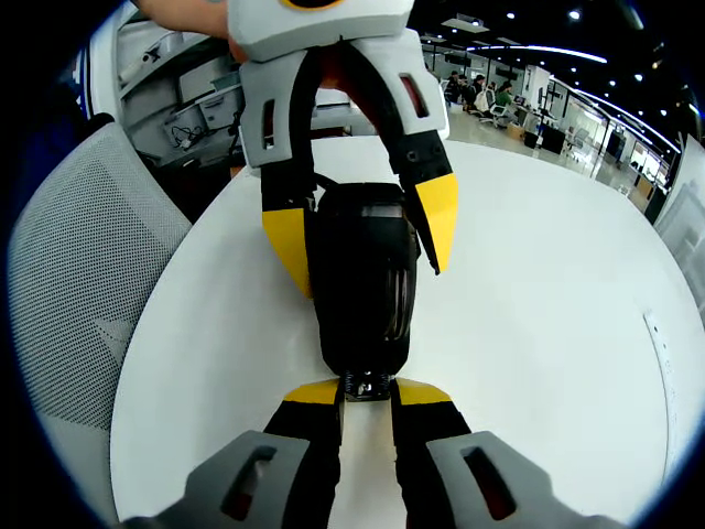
Question: How far does the camera sit from the small metal end hook at x=366, y=384 (centimeters)? Format: JSON
Answer: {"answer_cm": 10.7}

Question: What's the camera depth reading for the black tape measure at x=364, y=277 (centimeters)? Format: JSON
Answer: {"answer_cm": 9.3}

Question: Is point x=540, y=237 in front of point x=378, y=121, as seen from the camera? Format: JSON
Answer: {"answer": false}

Question: If I'm looking through this camera, how far away is point x=241, y=341 (centimeters)? Format: JSON
Answer: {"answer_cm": 14.2}

Question: Determine the distance from the small metal end hook at x=366, y=384 to the black tape measure at x=364, y=277. Measure in centimeters. Format: JSON
Answer: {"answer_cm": 5.5}

